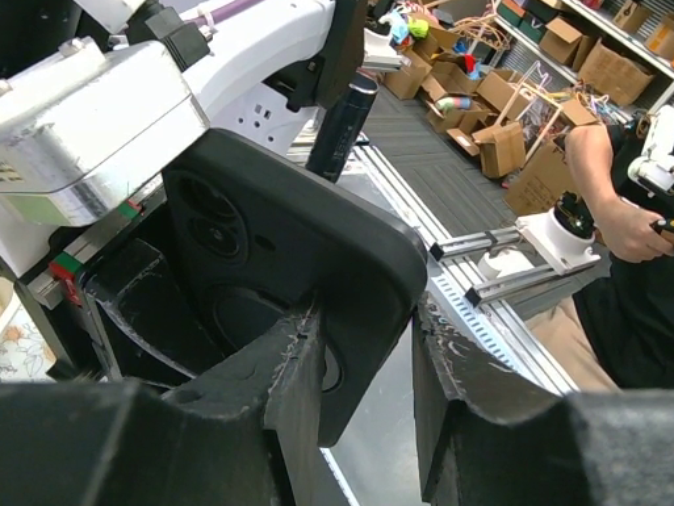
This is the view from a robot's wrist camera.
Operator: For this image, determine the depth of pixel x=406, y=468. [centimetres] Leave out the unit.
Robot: 63.2
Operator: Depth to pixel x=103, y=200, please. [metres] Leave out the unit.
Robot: 0.109
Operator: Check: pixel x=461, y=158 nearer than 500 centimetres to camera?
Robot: Yes
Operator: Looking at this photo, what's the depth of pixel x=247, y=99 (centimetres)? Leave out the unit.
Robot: 48.0
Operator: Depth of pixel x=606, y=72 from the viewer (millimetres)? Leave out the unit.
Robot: 3341
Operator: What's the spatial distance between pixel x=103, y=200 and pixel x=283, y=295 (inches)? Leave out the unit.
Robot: 2.2
